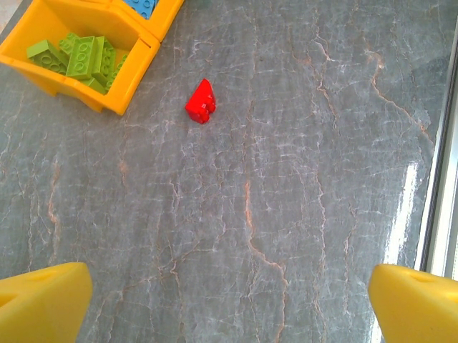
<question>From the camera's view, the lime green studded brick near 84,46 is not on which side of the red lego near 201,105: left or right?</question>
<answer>Right.</answer>
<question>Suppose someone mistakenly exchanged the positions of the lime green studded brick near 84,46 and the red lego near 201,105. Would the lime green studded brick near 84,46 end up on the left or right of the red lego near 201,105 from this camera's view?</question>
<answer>Right.</answer>
